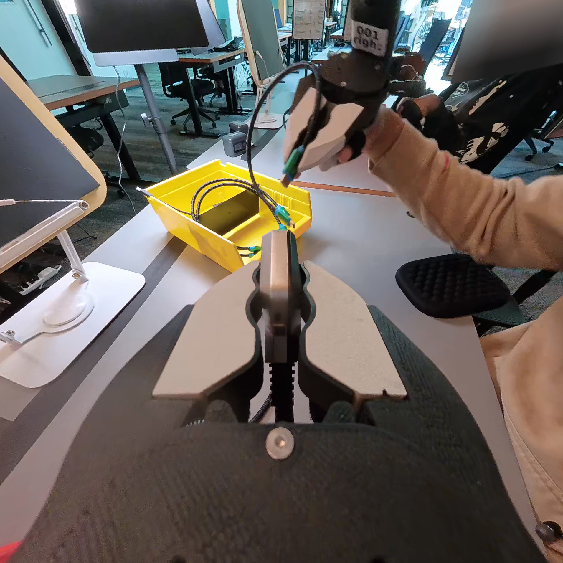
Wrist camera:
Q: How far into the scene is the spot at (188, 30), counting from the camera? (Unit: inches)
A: 14.8 in.
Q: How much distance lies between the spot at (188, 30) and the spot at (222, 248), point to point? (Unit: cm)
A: 34.4 cm.
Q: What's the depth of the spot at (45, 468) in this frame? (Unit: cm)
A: 27.3 cm.
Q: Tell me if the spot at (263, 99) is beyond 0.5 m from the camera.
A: No.
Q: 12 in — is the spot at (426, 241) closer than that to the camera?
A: No.
